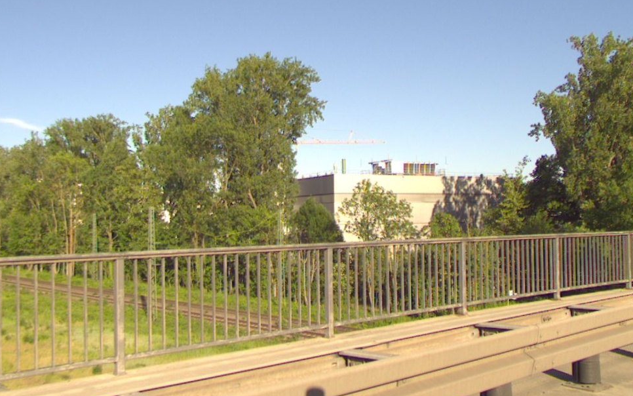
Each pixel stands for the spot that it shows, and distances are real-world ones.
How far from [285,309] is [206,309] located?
9.19m

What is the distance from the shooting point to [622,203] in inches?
2527

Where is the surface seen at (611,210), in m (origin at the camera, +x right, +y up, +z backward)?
(28.81, -1.19, -65.81)

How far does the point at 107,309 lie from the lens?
68.1 metres

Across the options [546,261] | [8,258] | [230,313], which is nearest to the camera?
[8,258]

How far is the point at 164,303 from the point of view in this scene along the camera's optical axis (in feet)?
256

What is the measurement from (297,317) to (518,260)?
58382 mm

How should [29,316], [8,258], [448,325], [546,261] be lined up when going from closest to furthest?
[8,258] < [546,261] < [448,325] < [29,316]

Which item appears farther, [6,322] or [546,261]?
[6,322]

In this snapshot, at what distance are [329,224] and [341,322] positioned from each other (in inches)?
734

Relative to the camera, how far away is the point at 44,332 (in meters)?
53.6

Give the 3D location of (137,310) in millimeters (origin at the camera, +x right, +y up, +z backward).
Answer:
(-19413, -11647, -68796)

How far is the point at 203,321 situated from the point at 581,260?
177ft

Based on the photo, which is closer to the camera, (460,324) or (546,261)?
(546,261)

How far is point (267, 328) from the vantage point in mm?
58813

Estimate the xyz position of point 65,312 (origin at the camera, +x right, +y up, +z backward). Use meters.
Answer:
(-25.48, -11.15, -64.16)

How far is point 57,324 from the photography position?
5954 centimetres

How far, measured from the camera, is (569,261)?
10.6 meters

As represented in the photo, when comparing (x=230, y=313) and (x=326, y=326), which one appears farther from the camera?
(x=230, y=313)

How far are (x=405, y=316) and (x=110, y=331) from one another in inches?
1119

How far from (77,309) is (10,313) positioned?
6.74 metres

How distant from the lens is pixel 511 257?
9504 mm

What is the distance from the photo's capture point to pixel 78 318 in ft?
206
